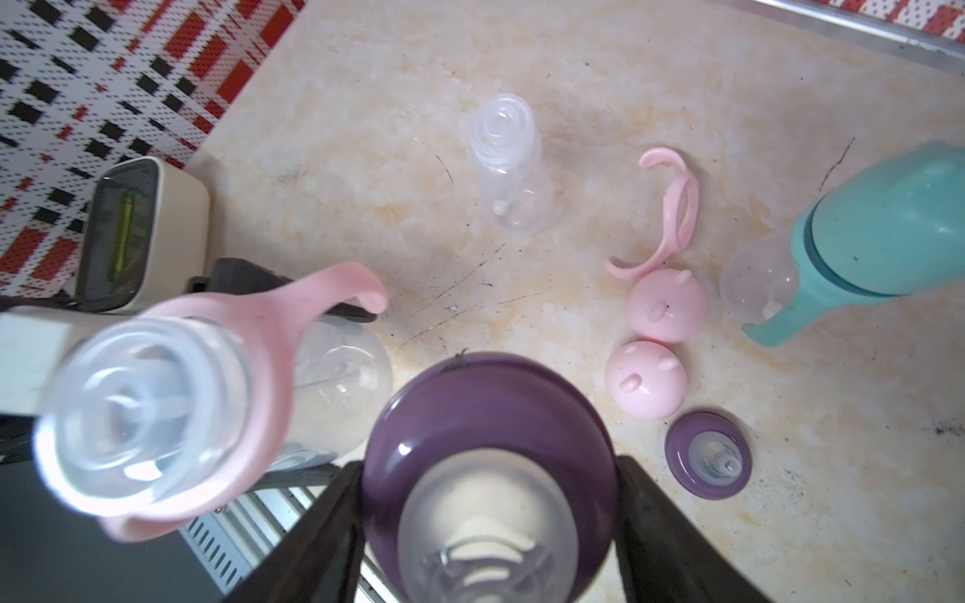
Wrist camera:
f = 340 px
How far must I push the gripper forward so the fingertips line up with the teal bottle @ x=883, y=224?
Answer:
11.2 centimetres
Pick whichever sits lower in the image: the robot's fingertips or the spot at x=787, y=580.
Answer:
The spot at x=787, y=580
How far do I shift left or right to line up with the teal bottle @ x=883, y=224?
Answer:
Right: 20.6 centimetres
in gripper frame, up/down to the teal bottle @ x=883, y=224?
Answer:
Up: 4.0 centimetres
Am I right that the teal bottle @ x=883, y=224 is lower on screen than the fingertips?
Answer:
No
